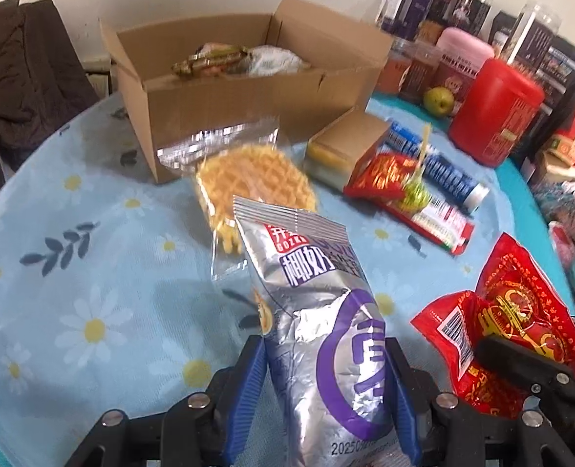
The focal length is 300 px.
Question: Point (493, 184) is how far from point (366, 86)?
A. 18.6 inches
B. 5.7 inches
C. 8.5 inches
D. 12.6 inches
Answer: C

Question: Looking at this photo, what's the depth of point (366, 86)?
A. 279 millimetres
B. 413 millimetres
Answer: A

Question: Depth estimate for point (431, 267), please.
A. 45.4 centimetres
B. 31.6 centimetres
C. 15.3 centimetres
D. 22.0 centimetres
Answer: D

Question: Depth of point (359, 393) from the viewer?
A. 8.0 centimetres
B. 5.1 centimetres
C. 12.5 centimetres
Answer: A

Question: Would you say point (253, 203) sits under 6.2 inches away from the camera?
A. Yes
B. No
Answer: A

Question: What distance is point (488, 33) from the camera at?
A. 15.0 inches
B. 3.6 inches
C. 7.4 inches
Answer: A

